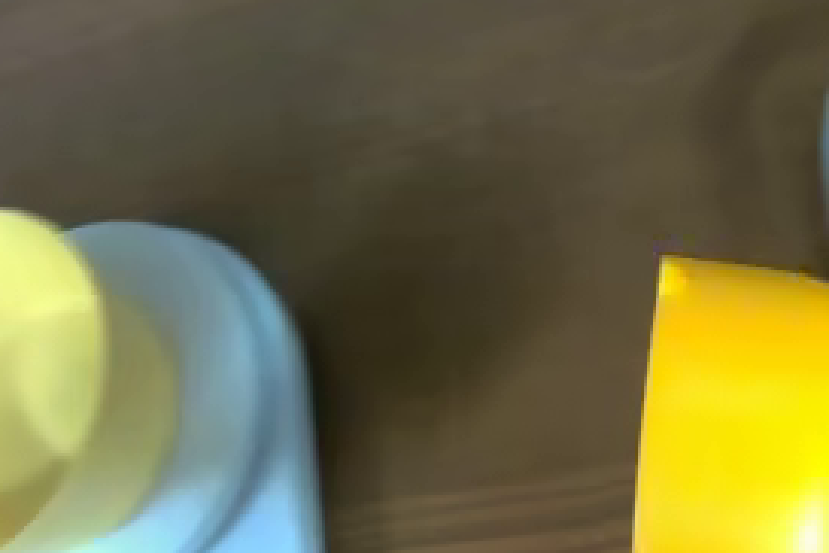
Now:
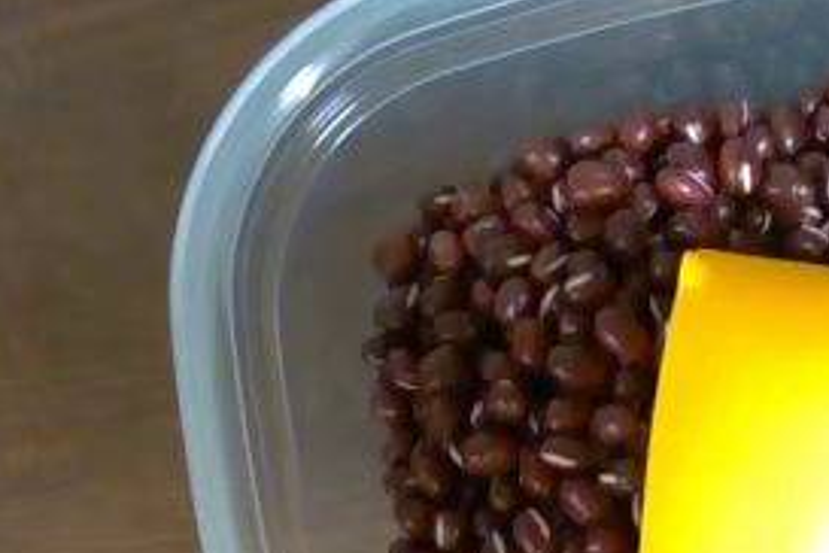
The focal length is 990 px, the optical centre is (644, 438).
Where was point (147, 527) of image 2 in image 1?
hidden
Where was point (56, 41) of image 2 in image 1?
[647, 81]
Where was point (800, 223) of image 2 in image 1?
out of view
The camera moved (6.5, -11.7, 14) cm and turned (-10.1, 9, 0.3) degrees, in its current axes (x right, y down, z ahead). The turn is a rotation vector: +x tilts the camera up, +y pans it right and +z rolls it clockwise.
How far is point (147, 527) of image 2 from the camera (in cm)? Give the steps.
Match in image 1: hidden, so can't triangulate
Depth by eye: about 19.2 cm
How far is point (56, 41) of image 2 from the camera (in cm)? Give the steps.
Match in image 1: (647, 81)
Lens distortion: small
Without the rotation = (647, 81) rotated by (10.1, -9, -0.3) degrees = (481, -138)
Shift in x = 481 - 56 = 425 px
Pixels from centre = 481 - 644 = -163 px
Depth = (focal length * move right - pixels from centre * move ahead) / shift = (990 * 6.5 - (-163) * 14) / 425 = (6435 - (-2282)) / 425 = 8717 / 425 = 20.5 cm
